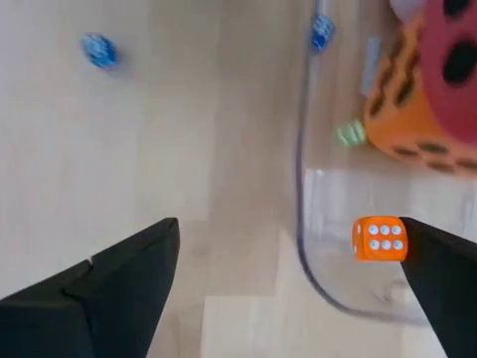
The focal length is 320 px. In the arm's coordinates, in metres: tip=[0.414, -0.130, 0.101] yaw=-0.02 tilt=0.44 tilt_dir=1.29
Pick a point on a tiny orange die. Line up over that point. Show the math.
Tiny orange die: pixel (380, 238)
Spot straight below the gripper: (257, 215)
Offset right in the image ≈ 0.024 m
Offset up in the image ≈ -0.001 m
Image right, in the arm's axes = (cos(yaw), sin(yaw)) = (cos(-0.02), sin(-0.02)) = (1.000, -0.020)
Image up, in the arm's axes = (-sin(yaw), cos(yaw)) = (0.020, 1.000)
Move = offset right × image right + offset up × image up = 0.024 × (1.000, -0.020) + (-0.001) × (0.020, 1.000) = (0.024, -0.001) m
Goal = tip + move = (0.414, -0.130) + (0.024, -0.001) = (0.438, -0.131) m
Length of the move = √(0.024² + (-0.001)²) = 0.024 m
Lined up already (within 0.02 m)? 0.024 ≥ 0.02, so no
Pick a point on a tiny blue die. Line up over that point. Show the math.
Tiny blue die: pixel (97, 46)
Spot straight below the gripper: (257, 215)
Offset right in the image ≈ -0.100 m
Offset up in the image ≈ 0.104 m
Image right, in the arm's axes = (cos(yaw), sin(yaw)) = (cos(-0.02), sin(-0.02)) = (1.000, -0.020)
Image up, in the arm's axes = (-sin(yaw), cos(yaw)) = (0.020, 1.000)
Move = offset right × image right + offset up × image up = -0.100 × (1.000, -0.020) + 0.104 × (0.020, 1.000) = (-0.098, 0.106) m
Goal = tip + move = (0.414, -0.130) + (-0.098, 0.106) = (0.316, -0.024) m
Length of the move = √((-0.098)² + 0.106²) = 0.144 m
Lined up already (within 0.02 m)? 0.144 ≥ 0.02, so no
